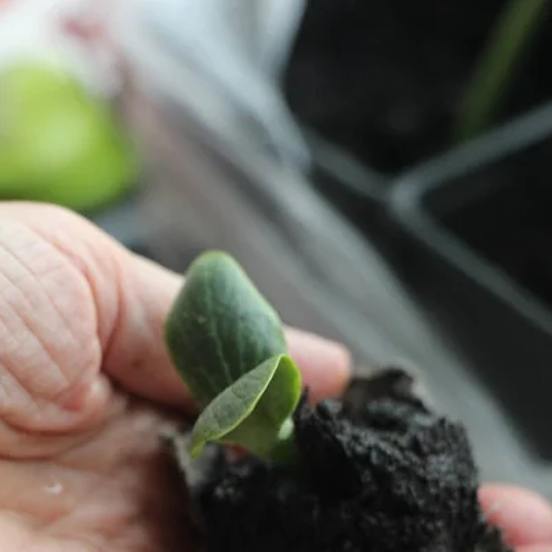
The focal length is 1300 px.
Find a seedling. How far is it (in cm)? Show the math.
Position in the image: (233, 359)
Opposite edges: (200, 257), (269, 458)
Size in pixels = sqrt((269 - 200)^2 + (458 - 257)^2) = 213 px
Physical size: about 4.6 cm
Depth = focal length * physical size / size in pixels = 1300 * 4.6 / 213 = 28.1 cm
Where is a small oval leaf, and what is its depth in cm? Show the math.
Position in the image: (220, 327)
Opposite edges: (207, 403), (225, 254)
Size in pixels = sqrt((225 - 207)^2 + (403 - 254)^2) = 150 px
Physical size: about 3.3 cm
Depth = focal length * physical size / size in pixels = 1300 * 3.3 / 150 = 28.6 cm
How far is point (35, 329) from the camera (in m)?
0.28
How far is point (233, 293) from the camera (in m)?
0.28
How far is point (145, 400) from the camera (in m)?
0.32
